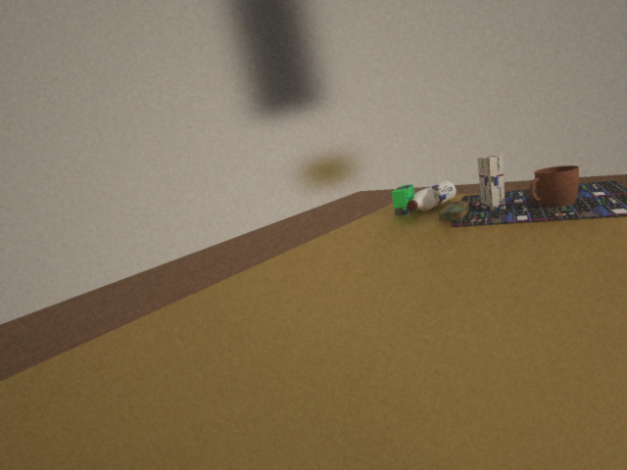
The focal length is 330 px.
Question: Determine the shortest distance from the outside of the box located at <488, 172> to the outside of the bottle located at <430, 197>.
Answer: 0.126 metres

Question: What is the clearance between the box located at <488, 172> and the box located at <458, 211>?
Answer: 0.023 metres

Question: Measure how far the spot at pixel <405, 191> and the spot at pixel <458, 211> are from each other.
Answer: 0.197 metres

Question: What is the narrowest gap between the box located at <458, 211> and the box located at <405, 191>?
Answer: 0.121 metres

